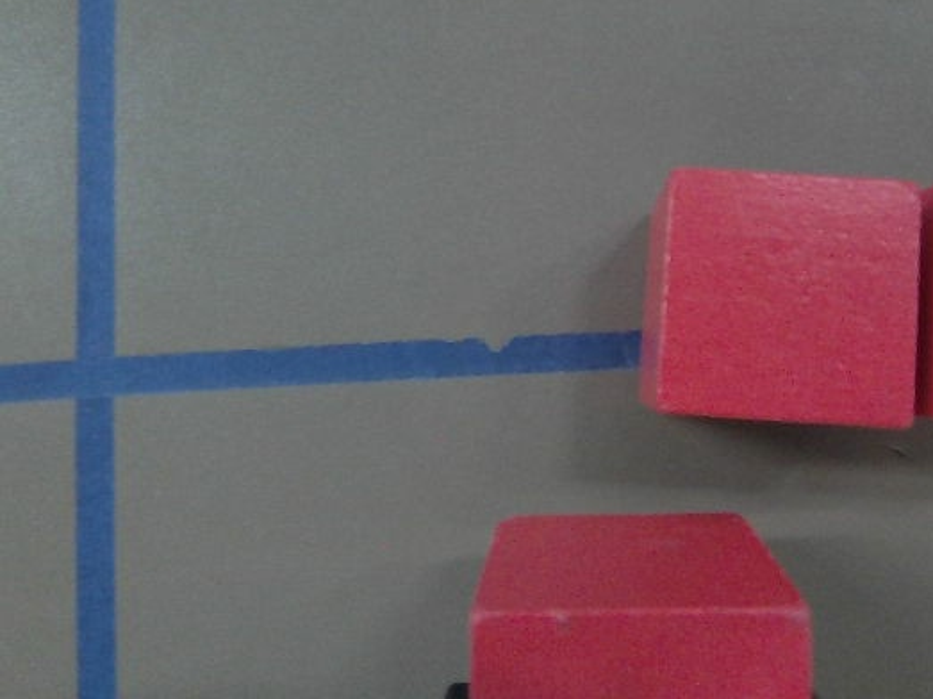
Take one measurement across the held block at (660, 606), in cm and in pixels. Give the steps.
Physical span ≈ 5.2 cm
Edge pixels: (473, 606), (807, 606)
Span in the image = 807 - 473 = 334 px
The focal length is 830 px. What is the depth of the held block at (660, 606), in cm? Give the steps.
Distance from the camera = focal length · physical span / span in the image = 830 · 5.2 / 334 = 12.9 cm
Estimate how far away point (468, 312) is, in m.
0.214
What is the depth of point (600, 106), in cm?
21.8
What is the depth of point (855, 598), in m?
0.208
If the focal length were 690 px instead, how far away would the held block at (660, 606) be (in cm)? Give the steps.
Distance from the camera = focal length · physical span / span in the image = 690 · 5.2 / 334 = 10.7 cm
